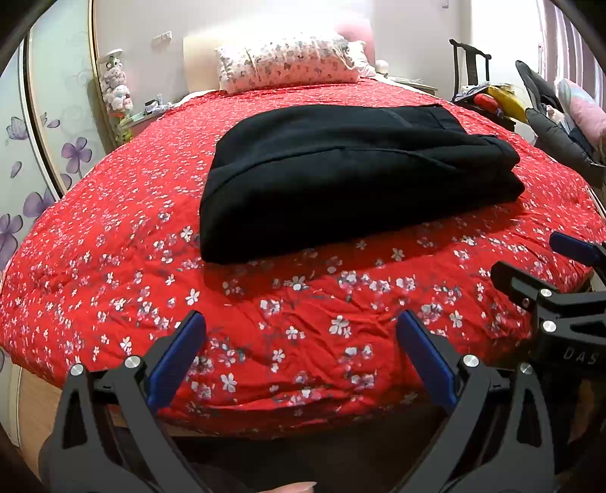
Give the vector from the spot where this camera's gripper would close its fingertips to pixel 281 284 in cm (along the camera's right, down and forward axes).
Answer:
(-1.1, -1.5, 0.1)

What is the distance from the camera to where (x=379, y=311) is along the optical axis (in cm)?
11.5

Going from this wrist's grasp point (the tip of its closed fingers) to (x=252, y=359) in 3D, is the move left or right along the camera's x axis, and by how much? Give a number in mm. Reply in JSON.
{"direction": "left", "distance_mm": 25}

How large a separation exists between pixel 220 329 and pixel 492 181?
23.5 cm

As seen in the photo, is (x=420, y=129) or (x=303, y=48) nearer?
(x=420, y=129)

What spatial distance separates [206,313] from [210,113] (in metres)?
0.797

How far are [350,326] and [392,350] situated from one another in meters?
0.026

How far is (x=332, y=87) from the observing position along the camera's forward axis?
2.943 feet

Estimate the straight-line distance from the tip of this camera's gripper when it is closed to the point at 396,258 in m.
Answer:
0.066

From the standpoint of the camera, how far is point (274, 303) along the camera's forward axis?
0.405 feet

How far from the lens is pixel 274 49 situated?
0.855 meters

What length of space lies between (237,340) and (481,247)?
176 millimetres

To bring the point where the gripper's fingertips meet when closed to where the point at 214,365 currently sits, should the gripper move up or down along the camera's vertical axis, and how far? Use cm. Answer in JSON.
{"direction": "down", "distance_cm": 2.5}

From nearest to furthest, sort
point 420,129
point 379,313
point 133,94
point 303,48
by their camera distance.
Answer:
point 379,313 → point 420,129 → point 303,48 → point 133,94

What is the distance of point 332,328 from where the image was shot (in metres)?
0.113

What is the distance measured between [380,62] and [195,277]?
2193 millimetres

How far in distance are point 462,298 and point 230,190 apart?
0.152 m

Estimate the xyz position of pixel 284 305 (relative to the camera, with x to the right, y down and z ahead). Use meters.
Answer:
(-0.010, 0.030, 0.122)

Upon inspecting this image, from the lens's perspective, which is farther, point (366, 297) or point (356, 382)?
point (366, 297)

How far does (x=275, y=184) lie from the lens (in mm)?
122

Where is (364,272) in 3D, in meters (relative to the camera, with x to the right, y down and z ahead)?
(0.036, 0.013, 0.131)

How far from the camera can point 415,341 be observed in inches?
3.46

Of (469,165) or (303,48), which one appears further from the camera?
(303,48)

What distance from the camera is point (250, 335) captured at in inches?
4.46

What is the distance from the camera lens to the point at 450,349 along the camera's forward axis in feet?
0.238

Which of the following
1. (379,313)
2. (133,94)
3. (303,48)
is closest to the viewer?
(379,313)

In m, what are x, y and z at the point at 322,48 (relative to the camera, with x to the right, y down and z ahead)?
(0.101, -1.018, 0.858)
